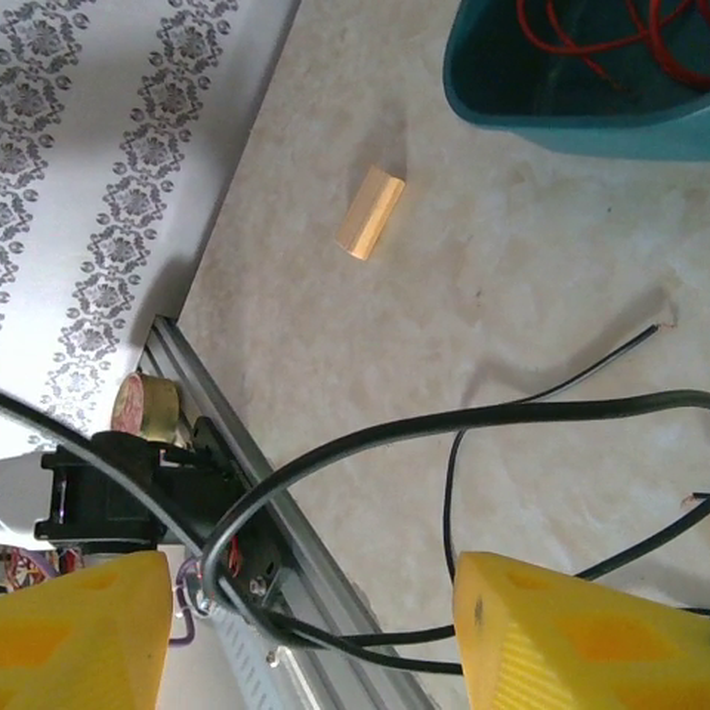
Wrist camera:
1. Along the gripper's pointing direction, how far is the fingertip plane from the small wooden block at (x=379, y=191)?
About 33.8 cm
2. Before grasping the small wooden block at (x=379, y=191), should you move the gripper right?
Yes
